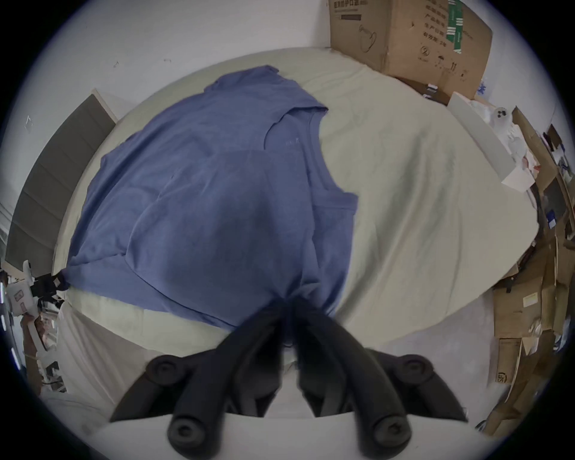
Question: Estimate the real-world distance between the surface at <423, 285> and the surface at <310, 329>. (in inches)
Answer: 4.9

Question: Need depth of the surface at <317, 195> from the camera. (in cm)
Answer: 16.2

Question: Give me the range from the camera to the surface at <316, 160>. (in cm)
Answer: 18.1

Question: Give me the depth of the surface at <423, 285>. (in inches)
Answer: 4.6

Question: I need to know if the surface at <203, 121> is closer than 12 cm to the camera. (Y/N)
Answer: N

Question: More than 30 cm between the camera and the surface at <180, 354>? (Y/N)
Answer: N

